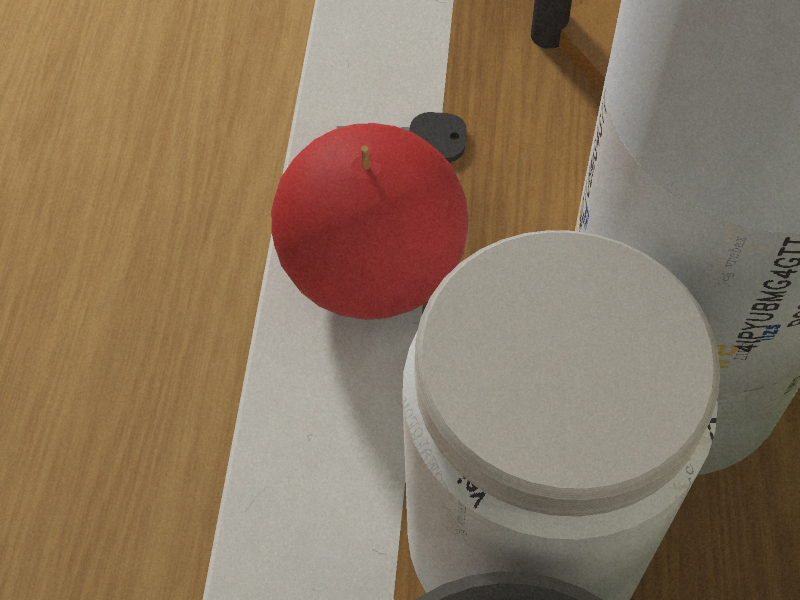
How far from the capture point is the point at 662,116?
269mm

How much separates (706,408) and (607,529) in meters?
0.04

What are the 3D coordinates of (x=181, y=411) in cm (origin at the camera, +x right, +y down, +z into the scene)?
(-21.7, 11.1, 113.5)

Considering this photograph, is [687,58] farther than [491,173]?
No

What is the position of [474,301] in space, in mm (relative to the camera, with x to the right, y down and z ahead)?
(19, 0, 291)

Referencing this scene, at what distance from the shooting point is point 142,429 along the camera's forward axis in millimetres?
1126

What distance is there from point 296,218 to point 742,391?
6.32 inches

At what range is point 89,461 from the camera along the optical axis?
43.70 inches

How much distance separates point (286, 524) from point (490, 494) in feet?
0.47

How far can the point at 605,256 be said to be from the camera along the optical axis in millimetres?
297

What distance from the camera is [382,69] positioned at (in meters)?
0.51

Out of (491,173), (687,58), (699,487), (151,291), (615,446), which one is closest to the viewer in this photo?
(687,58)

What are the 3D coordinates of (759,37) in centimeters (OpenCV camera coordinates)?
(7.2, -5.3, 23.0)

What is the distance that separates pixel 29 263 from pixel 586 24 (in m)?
0.87

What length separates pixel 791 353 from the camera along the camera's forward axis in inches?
13.20

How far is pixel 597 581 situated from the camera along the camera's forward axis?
31.5 centimetres

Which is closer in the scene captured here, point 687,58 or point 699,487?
point 687,58

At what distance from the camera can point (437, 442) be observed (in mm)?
282

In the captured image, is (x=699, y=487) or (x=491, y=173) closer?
(x=699, y=487)

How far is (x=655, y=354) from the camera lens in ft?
0.93

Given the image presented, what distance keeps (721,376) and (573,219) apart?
139 millimetres

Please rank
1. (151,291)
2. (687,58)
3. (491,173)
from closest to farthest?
(687,58), (491,173), (151,291)

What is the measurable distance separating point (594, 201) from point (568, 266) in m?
0.04
